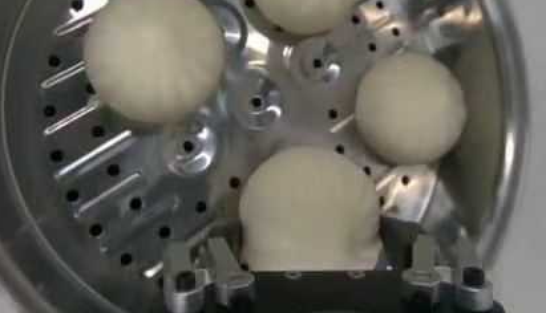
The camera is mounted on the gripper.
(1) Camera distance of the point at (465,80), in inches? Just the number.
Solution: 10.7
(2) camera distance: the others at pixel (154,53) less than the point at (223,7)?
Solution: yep
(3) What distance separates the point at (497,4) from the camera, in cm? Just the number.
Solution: 24.8
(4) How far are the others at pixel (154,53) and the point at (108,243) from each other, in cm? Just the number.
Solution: 10.9
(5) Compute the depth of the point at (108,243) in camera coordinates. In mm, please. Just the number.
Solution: 251
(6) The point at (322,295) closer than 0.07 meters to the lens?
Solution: nope
